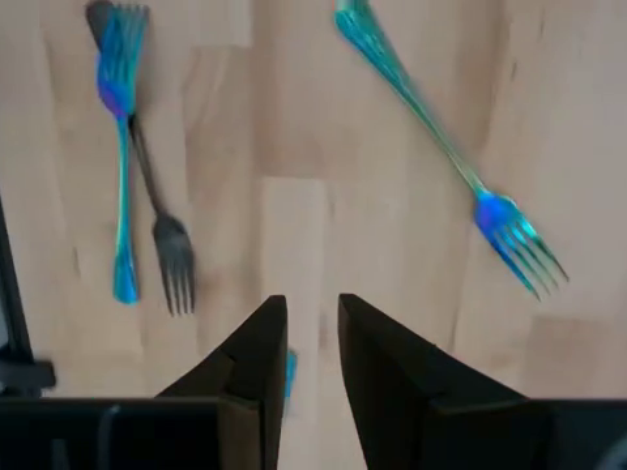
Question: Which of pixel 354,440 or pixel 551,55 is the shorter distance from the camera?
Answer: pixel 551,55

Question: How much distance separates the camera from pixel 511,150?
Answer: 25.2 cm

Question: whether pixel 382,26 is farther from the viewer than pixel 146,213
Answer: no

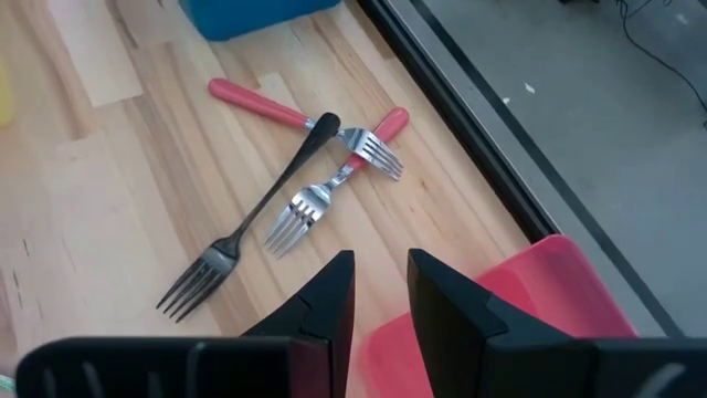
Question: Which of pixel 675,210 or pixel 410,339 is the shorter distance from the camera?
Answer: pixel 410,339

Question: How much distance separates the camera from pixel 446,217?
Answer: 33.2 cm

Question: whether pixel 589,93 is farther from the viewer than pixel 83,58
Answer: yes

